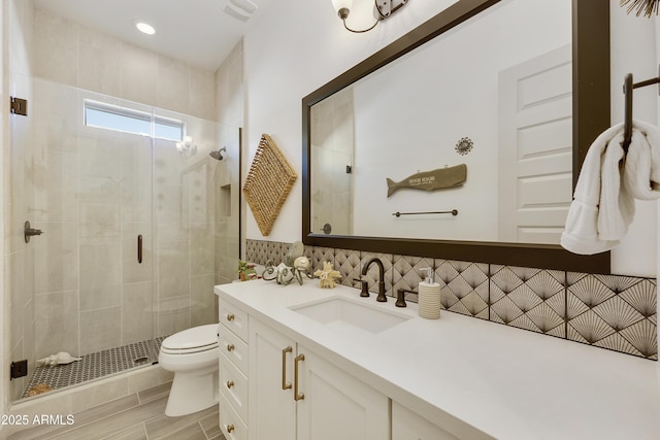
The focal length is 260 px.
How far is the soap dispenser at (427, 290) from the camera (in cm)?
93.4
